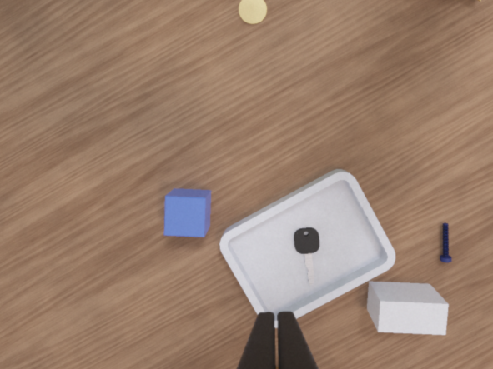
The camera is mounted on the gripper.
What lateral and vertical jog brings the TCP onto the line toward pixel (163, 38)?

Left: 91 millimeters, then up: 153 millimeters.

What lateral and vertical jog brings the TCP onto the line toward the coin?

Left: 17 millimeters, then up: 176 millimeters.

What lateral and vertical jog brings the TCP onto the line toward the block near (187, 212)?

Left: 67 millimeters, then up: 14 millimeters.

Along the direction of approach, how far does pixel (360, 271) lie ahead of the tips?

187 millimeters.

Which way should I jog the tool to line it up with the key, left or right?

Right.

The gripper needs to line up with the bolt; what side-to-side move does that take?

Right: 146 millimeters.

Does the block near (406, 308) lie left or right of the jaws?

Right.

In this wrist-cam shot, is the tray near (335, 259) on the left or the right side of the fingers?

Right.

